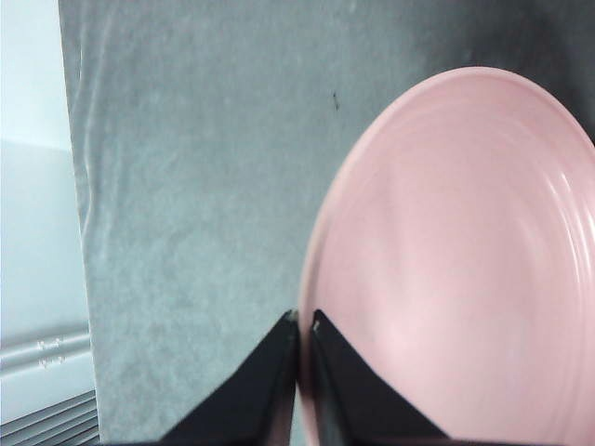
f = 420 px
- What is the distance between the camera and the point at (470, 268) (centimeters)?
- 20.4 cm.
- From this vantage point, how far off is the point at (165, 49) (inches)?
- 18.6 in.
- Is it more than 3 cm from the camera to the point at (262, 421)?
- Yes.
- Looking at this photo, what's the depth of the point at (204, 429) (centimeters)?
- 7.0 cm.
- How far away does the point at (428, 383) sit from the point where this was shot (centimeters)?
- 18.7 cm.
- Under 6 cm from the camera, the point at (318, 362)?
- No.
